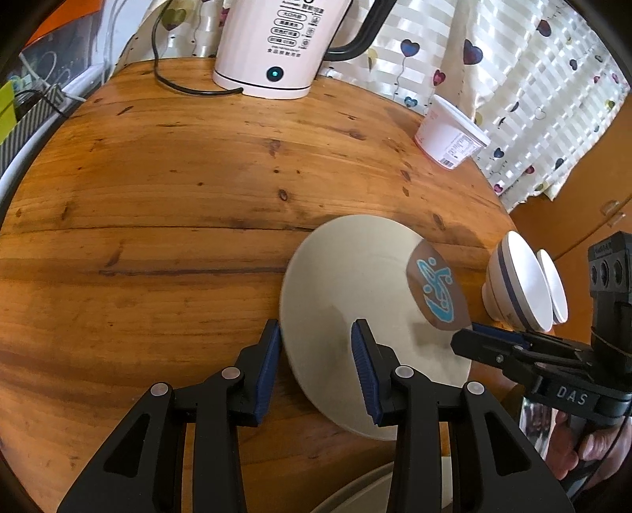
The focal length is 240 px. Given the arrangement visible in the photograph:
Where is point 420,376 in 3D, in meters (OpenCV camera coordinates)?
(0.037, 0.039, 0.073)

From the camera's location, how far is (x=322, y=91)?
0.313 meters

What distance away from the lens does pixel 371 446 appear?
0.114 m

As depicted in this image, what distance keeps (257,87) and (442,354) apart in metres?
0.330

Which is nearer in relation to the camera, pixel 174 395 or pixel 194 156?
pixel 174 395

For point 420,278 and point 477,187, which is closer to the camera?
point 420,278

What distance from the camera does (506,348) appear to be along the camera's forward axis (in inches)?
4.35

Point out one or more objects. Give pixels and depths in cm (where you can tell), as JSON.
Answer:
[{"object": "round wooden table", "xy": [158, 197], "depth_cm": 13.8}, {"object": "curtain", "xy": [533, 99]}, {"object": "beige plate", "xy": [356, 292], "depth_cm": 14.9}]

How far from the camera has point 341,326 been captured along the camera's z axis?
13.3 centimetres

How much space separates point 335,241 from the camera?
15.2cm

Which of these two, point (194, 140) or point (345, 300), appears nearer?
point (345, 300)

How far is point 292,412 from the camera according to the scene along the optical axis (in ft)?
0.366

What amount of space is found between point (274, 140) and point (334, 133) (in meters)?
0.084

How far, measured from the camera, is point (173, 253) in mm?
127

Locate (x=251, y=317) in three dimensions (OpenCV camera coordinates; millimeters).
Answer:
(-35, 29, 128)

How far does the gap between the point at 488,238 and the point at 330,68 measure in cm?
40.9

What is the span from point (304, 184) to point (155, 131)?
0.497 ft

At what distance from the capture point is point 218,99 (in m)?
0.214
